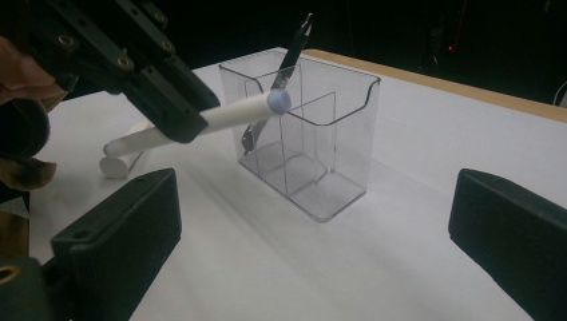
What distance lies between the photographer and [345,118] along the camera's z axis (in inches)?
7.39

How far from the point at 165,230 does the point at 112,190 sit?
239 millimetres

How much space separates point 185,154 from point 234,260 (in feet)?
0.536

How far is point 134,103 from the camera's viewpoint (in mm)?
153

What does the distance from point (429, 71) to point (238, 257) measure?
6.869 feet

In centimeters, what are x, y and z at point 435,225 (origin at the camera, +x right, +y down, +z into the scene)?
(11.6, 5.0, 22.1)

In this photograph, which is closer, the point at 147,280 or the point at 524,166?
the point at 147,280

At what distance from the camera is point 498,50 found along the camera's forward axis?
1.648 meters

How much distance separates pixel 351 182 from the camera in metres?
0.229

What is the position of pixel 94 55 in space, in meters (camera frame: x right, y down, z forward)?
(-0.085, -0.047, 0.130)

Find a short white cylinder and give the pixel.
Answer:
(122, 162)

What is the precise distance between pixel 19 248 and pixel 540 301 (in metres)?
0.353

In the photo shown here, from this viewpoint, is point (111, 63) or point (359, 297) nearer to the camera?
point (111, 63)

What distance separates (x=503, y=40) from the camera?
1.611 meters

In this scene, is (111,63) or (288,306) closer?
(111,63)

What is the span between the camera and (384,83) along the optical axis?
469 mm

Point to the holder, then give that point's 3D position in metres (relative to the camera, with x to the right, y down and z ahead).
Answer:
(314, 141), at (0.020, -0.013, 0.190)

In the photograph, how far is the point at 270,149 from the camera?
0.240m

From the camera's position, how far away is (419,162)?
288 millimetres
